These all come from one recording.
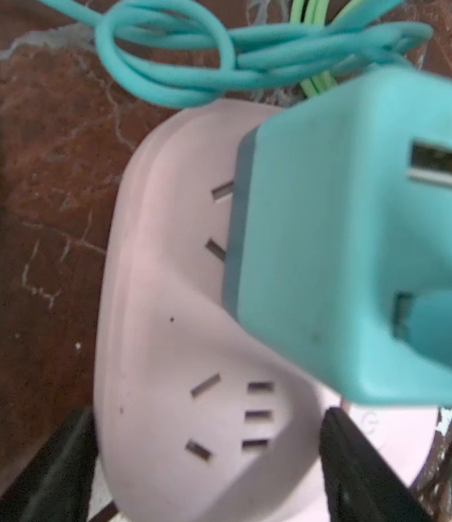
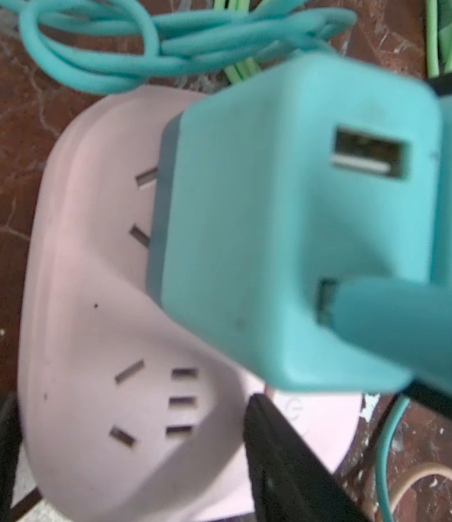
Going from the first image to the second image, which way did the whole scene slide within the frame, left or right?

Left

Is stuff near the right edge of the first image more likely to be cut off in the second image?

No

